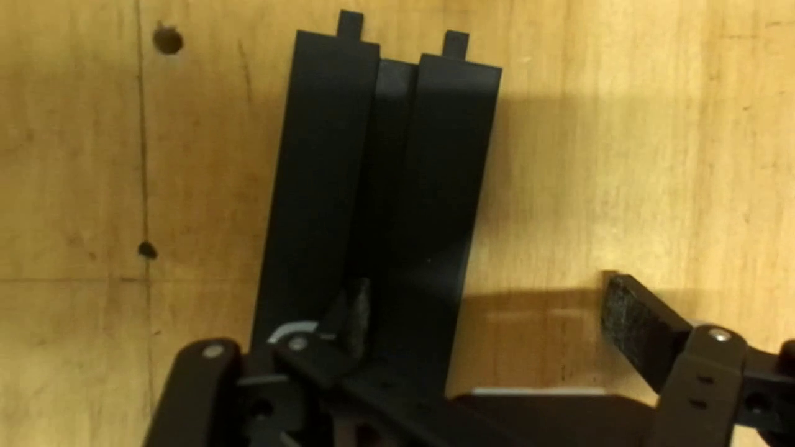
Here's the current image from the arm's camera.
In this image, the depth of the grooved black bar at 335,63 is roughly 14.9 cm.
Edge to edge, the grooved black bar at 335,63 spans 2.6 cm.
